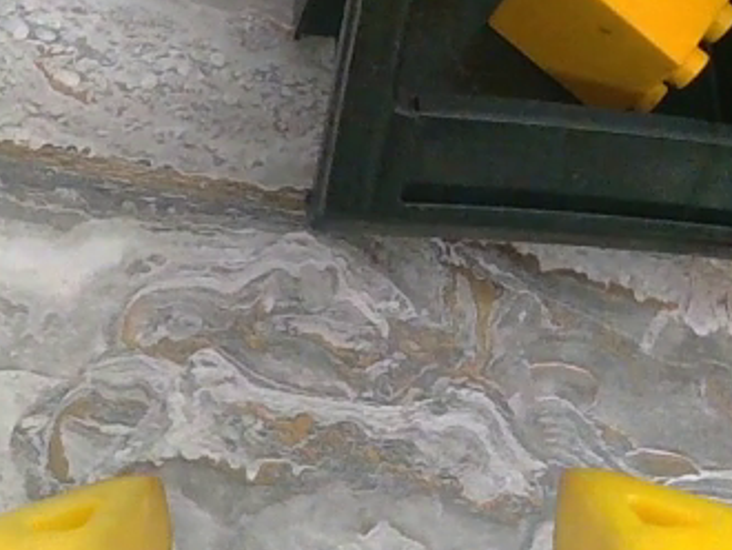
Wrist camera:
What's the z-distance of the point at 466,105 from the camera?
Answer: Approx. 152 mm.
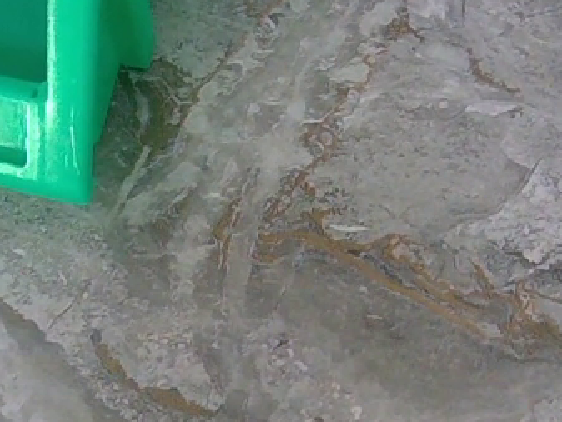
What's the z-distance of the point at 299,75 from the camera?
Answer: Approx. 204 mm.
